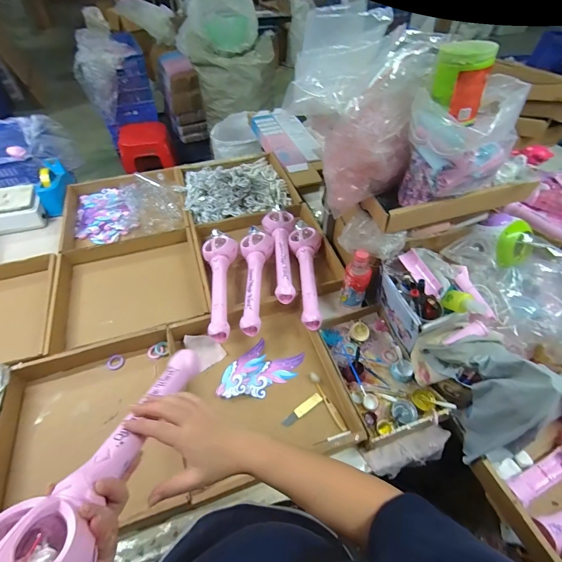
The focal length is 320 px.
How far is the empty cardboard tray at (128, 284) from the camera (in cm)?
90.7
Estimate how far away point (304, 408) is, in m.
0.691
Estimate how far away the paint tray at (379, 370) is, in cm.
74.2
